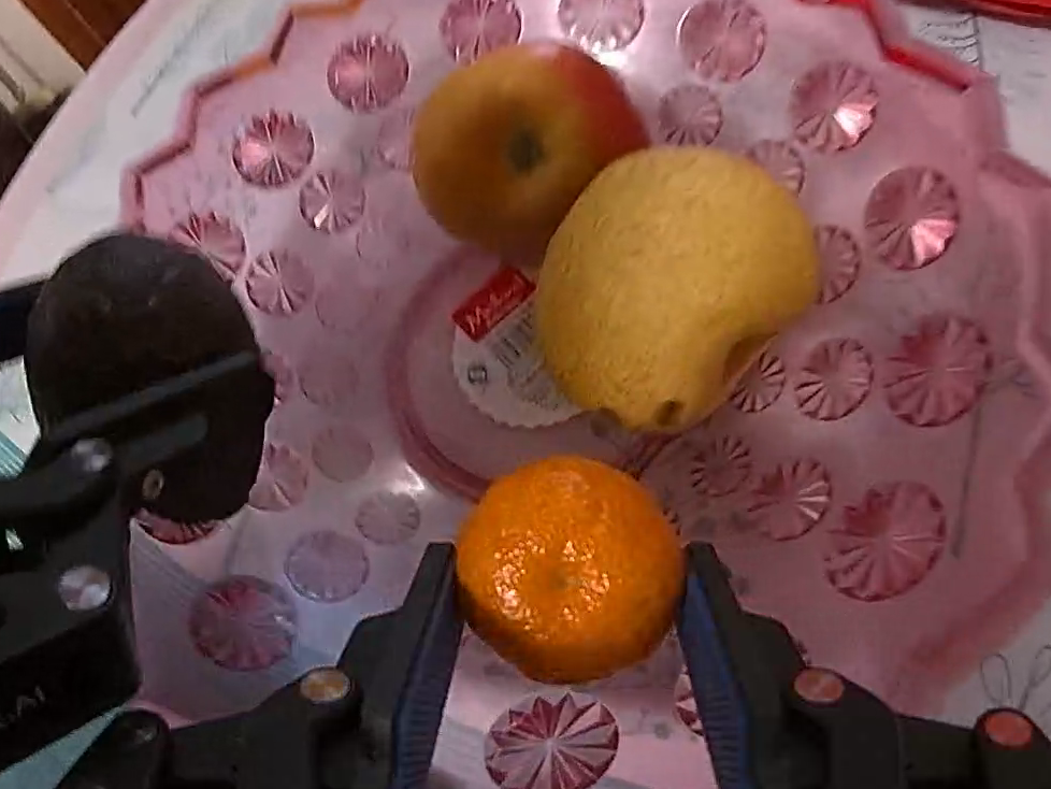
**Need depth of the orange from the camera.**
Close to 105 millimetres.

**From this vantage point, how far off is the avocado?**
Estimated at 109 millimetres.

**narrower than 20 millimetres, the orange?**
No

